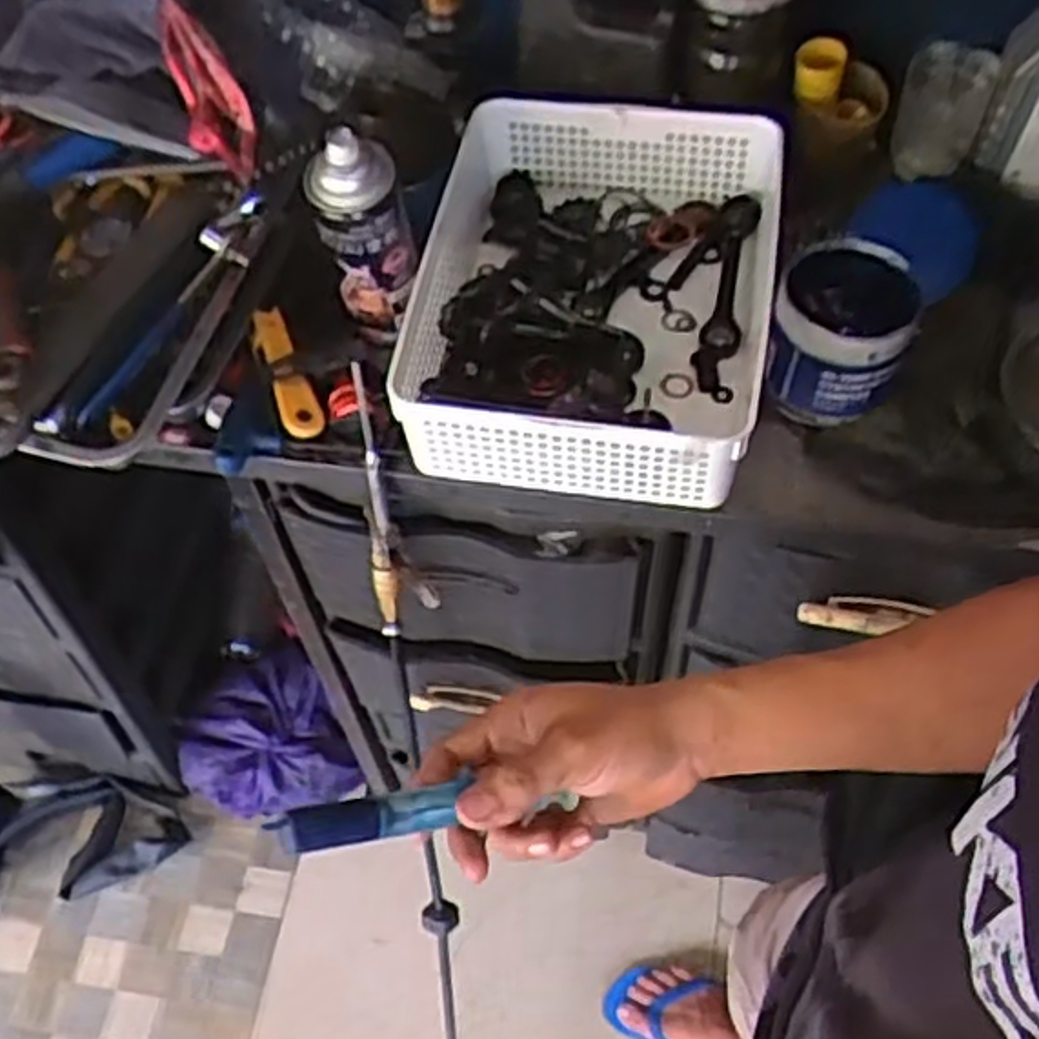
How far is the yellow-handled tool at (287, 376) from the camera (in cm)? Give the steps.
Edges: (256, 312), (312, 442)
Physical size parallel to the image plane: about 10.8 cm
Size in pixels = sqrt((312 - 256)^2 + (442 - 312)^2) = 142 px
Focal length: about 1100 px
Depth = focal length * physical size / size in pixels = 1100 * 10.8 / 142 = 83.7 cm
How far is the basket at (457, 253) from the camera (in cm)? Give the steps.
Edges: (580, 101), (580, 498)
Physical size parallel to the image plane: about 29.7 cm
Size in pixels = 498 - 101 = 397 px
Depth = focal length * physical size / size in pixels = 1100 * 29.7 / 397 = 82.3 cm
